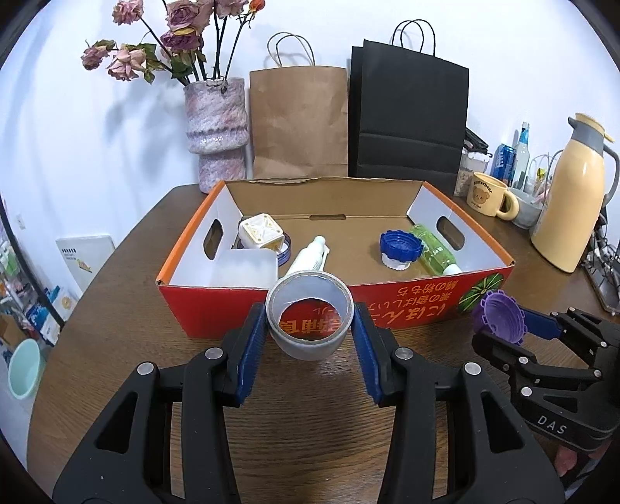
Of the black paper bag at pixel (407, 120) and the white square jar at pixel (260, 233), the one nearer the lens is the white square jar.
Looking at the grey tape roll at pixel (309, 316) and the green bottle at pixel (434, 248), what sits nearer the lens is the grey tape roll.
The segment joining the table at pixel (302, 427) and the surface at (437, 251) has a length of two hundred thirty-eight millimetres.
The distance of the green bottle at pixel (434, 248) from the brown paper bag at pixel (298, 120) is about three hundred fifty-two millimetres.
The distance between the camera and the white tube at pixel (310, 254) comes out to two hundred fifty-seven millimetres.
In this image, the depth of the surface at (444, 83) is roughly three hundred forty-six millimetres.
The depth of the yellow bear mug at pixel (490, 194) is four hundred three millimetres.
